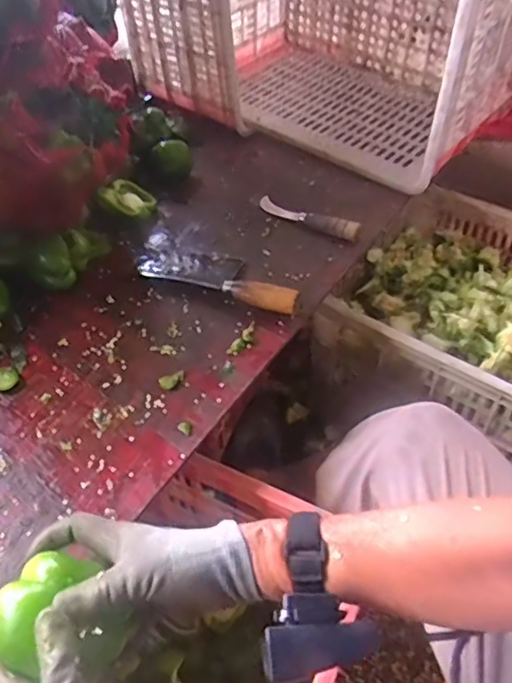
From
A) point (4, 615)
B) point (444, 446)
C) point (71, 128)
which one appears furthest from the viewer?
point (71, 128)

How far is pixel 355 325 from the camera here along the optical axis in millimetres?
864

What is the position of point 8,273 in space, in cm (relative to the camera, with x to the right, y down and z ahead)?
(-34.3, -9.4, 80.3)

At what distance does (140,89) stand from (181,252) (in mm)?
508

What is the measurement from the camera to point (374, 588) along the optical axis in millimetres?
404

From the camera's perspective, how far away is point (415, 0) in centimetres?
100.6

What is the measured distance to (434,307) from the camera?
873 mm

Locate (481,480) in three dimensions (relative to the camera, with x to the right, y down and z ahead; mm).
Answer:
(211, 130, 583)

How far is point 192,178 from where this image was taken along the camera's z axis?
3.159ft

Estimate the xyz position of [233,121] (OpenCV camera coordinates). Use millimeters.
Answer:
(-40, -387, 1036)

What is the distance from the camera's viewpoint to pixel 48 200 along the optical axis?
0.742 m

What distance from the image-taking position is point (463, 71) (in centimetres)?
83.9

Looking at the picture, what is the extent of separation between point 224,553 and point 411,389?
0.544 m

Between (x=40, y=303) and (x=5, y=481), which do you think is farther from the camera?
(x=40, y=303)

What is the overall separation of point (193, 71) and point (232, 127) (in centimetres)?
12.2

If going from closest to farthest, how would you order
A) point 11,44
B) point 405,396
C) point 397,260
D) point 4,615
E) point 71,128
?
point 4,615 < point 11,44 < point 71,128 < point 405,396 < point 397,260

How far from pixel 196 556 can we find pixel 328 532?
90 millimetres

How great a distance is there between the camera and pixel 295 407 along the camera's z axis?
3.479 ft

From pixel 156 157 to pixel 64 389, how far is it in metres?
0.439

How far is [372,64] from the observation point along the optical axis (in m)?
1.104

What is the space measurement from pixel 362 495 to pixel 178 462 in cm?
19.4

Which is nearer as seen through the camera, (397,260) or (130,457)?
(130,457)

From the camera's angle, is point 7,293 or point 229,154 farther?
point 229,154
